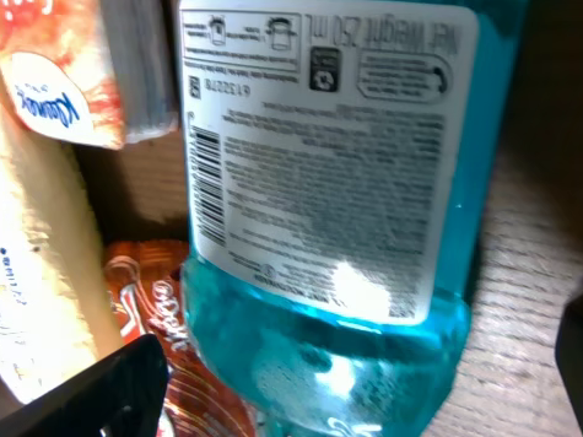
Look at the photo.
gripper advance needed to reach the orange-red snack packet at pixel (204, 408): 24mm
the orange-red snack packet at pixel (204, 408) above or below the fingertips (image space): below
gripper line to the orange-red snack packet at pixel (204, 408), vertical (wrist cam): 46mm down
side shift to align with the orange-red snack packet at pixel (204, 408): 51mm to the left
